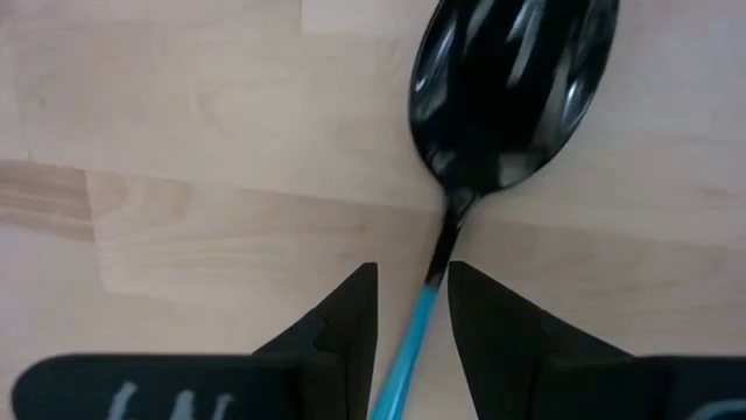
Which way would you flick the handle at (398,397), right or left from the camera's view, to shrink its gap to the spoon at (514,53)?
Answer: right
As a shutter curtain closes across the frame starting from the right, which is hidden last, the handle at (398,397) or the spoon at (514,53)?
Answer: the handle
If someone wrongly assumed the spoon at (514,53) and the handle at (398,397) were equally far from the camera, would they underestimate or overestimate how big the handle at (398,397) is compared with the spoon at (514,53)?
Answer: underestimate
If the camera may only move in a straight line, which of the handle at (398,397) or the spoon at (514,53) is the longer trip to bump?
Answer: the handle
Working up from the photo's lower edge, would the spoon at (514,53) be met later than the handle at (398,397)?
Answer: yes
Trimming the image from the top edge downward, which of the spoon at (514,53) or the handle at (398,397) stays visible longer?
Answer: the handle
